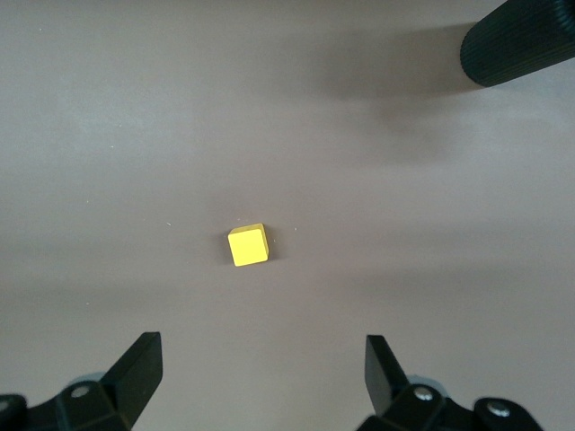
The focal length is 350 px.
the spot at (252, 132) observed depth (centimetres) = 52.9
the spot at (336, 408) distance to camera (centimetres) = 60.9
depth to the spot at (376, 55) (centimetres) = 51.3
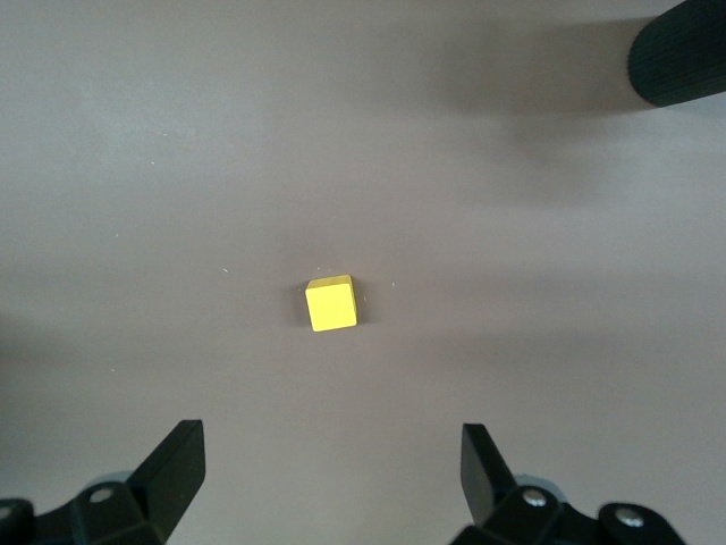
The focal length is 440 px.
the spot at (330, 405) observed depth (centimetres) = 56.0
the spot at (270, 302) distance to camera (centimetres) = 53.1
depth to the spot at (589, 69) (centimetres) = 48.3
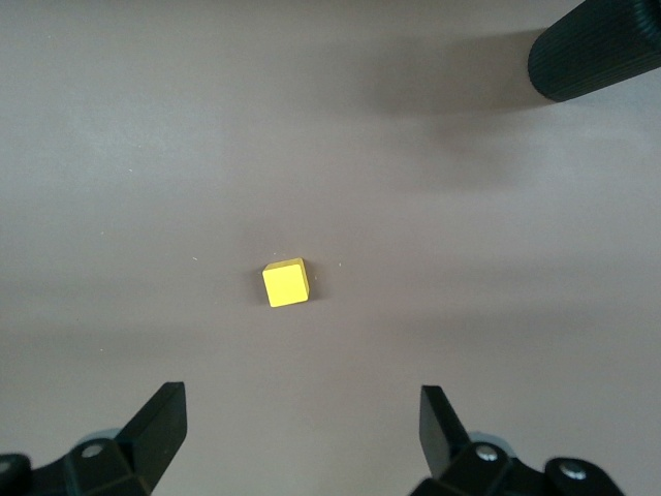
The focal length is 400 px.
the spot at (272, 26) observed depth (centimetres) = 50.7
the spot at (316, 47) distance to camera (centimetres) = 51.2
depth to the spot at (192, 473) (centimetres) = 60.8
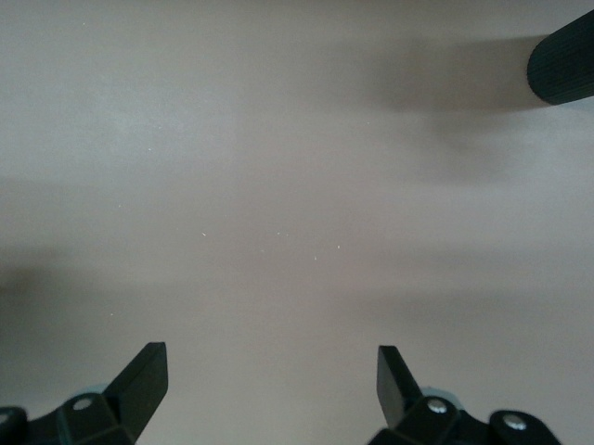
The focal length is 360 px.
the spot at (338, 151) observed depth (centimetres) = 51.3
the spot at (243, 171) distance to camera (centimetres) = 51.9
depth to the spot at (227, 212) (centimetres) = 52.8
